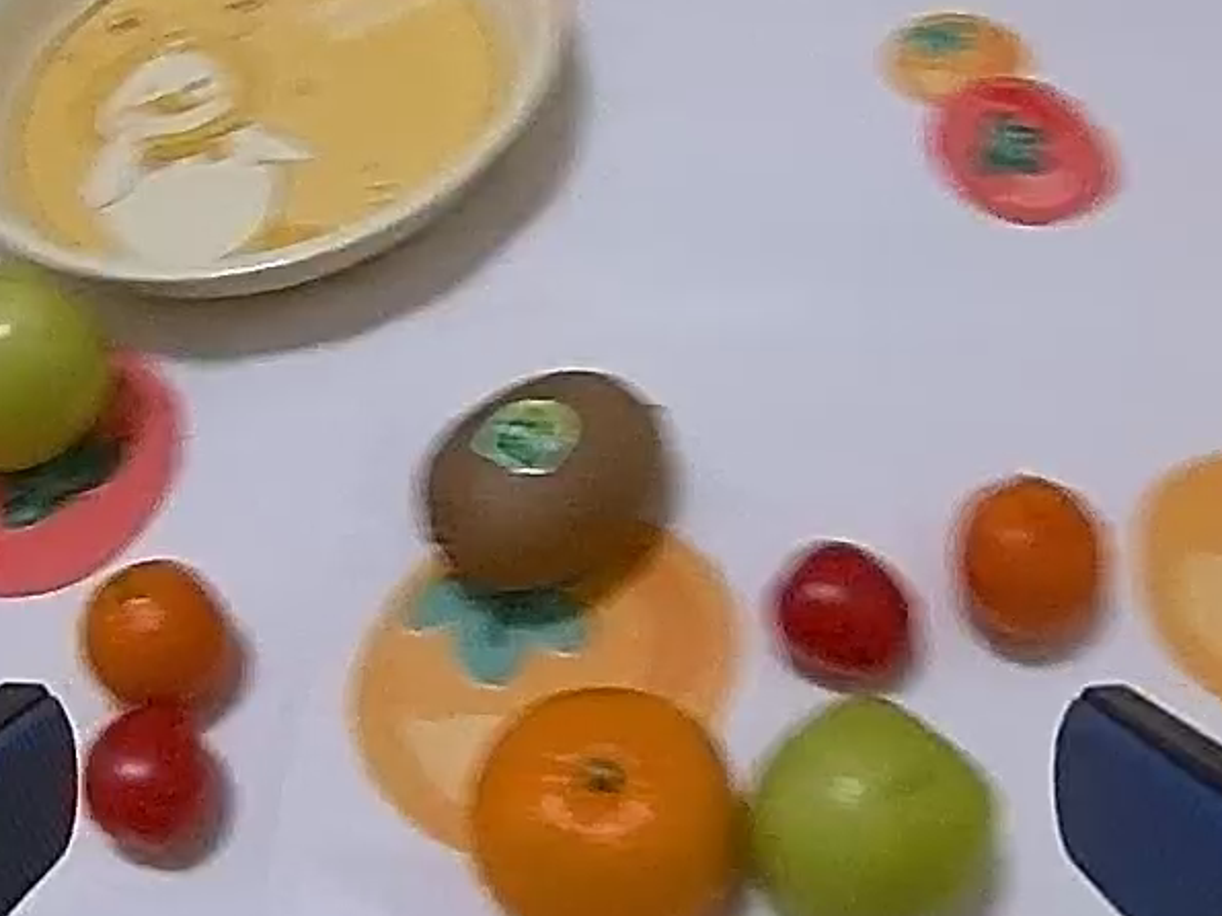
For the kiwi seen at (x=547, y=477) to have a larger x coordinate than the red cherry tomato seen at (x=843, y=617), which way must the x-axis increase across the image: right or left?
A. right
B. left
B
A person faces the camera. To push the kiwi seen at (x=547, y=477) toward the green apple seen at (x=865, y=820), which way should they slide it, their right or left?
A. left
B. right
A
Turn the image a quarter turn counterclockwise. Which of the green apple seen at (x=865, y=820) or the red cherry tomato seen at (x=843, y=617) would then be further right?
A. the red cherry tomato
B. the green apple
B
